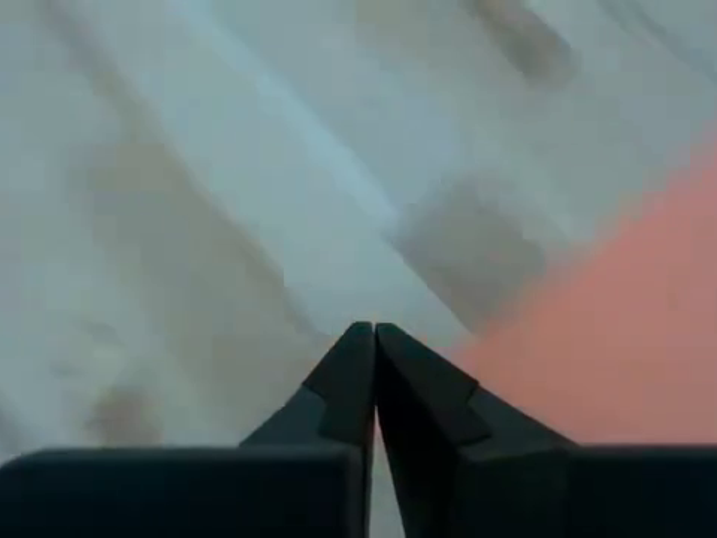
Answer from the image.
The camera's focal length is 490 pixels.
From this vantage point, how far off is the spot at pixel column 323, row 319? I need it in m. 0.169 m.
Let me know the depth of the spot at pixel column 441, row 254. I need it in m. 0.164 m.
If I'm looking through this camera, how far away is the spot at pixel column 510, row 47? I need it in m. 0.168 m.
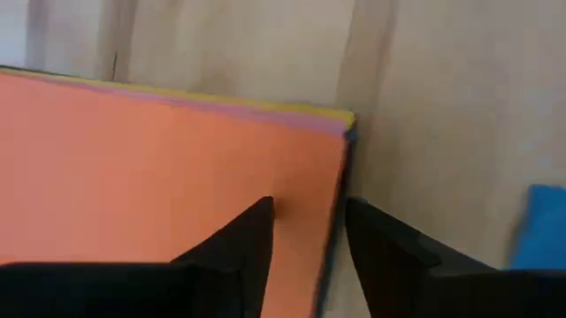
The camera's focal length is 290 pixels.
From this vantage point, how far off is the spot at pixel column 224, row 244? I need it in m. 0.067 m.
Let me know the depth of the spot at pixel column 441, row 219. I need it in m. 0.105 m.
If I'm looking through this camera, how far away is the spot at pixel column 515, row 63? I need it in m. 0.096 m.
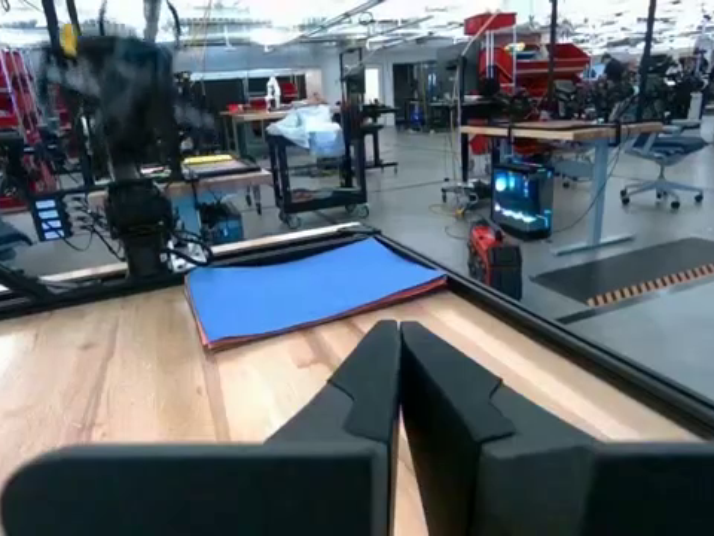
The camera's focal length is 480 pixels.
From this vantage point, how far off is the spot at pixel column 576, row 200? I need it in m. 4.605 m.
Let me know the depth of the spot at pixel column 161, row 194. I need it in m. 0.697 m.
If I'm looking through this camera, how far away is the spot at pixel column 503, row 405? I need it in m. 0.068 m.
